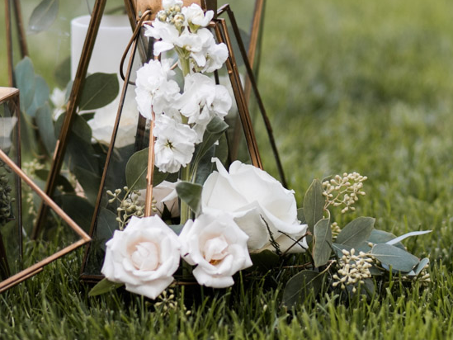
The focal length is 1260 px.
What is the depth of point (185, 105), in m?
0.904
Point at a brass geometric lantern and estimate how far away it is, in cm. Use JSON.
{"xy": [102, 31], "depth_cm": 98.8}
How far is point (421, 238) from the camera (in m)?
1.054
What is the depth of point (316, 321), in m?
0.907
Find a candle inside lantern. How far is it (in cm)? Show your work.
Location: (110, 64)
Opposite edges: (102, 16), (120, 146)
Size in the image = √((120 - 102)² + (146 - 16)²) = 131 px
Real size ≈ 10.3 cm
Depth = focal length × real size / size in the image = 1260 × 10.3 / 131 = 99.1 cm
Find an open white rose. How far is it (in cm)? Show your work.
Location: (256, 206)
Opposite edges: (213, 172), (307, 246)
Size in the image = √((307 - 213)² + (246 - 172)²) = 120 px
Real size ≈ 8.9 cm
Depth = focal length × real size / size in the image = 1260 × 8.9 / 120 = 93.5 cm
